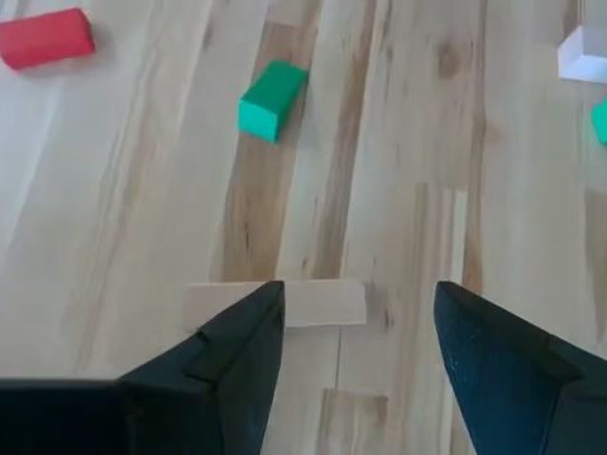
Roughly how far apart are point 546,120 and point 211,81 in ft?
0.885

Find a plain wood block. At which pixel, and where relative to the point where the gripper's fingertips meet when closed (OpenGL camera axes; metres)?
(324, 303), offset (-0.003, -0.031, -0.165)

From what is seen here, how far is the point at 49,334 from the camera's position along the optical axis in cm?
27.4

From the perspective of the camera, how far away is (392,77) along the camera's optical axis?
326mm

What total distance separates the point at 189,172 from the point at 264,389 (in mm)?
242

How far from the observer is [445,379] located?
0.272m

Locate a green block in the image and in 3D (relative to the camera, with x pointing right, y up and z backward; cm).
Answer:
(272, 99), at (-2.2, 9.2, -29.7)

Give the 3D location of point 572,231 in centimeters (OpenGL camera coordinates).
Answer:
(20.6, -0.3, -29.9)

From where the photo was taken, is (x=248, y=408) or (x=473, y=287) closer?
(x=248, y=408)

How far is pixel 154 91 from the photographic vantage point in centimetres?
31.7

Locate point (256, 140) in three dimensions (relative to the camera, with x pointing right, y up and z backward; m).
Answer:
(-0.035, 0.065, -0.310)

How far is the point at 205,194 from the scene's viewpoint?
299mm

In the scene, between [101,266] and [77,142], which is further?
[77,142]

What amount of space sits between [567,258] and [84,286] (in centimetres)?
34.6

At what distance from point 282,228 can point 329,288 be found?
0.055 metres

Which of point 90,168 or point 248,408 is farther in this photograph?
point 90,168

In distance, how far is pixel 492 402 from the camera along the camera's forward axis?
75mm

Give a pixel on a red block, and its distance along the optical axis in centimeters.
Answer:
(42, 37), 30.9 centimeters

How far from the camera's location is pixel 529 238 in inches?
11.70

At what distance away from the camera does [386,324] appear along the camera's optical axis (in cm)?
28.0
